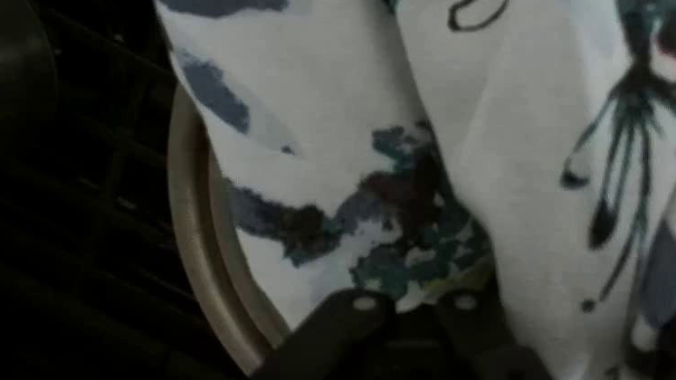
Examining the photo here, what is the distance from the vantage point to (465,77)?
0.124 metres

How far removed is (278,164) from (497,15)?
0.057 meters

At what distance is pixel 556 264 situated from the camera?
0.386 ft

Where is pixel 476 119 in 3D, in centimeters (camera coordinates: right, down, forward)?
(2.6, -1.3, 12.2)

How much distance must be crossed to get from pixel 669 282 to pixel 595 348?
0.73 inches

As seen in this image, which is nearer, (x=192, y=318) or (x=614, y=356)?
(x=614, y=356)

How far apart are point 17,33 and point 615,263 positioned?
332mm

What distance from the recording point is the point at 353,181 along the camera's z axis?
0.475 ft

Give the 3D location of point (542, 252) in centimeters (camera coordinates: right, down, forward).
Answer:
(3.8, 1.2, 11.9)

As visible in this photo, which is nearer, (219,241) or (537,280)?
(537,280)

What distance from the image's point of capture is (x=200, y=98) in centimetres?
14.9

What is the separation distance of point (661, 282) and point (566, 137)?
3.3 centimetres

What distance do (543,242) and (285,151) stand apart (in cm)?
5.9

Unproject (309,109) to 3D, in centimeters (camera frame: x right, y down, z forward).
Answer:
(-0.6, -1.7, 14.4)

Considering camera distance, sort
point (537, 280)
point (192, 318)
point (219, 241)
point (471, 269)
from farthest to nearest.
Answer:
point (192, 318) > point (219, 241) > point (471, 269) > point (537, 280)

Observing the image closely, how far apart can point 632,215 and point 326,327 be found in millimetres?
58

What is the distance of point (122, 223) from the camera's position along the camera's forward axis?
0.437 metres

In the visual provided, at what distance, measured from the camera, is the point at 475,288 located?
13.7 cm

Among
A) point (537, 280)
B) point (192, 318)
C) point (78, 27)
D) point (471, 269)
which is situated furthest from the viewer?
point (192, 318)

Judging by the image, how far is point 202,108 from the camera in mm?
150

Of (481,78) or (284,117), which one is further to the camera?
(284,117)

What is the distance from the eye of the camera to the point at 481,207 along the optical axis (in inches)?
4.87

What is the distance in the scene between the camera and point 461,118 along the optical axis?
12.6 cm
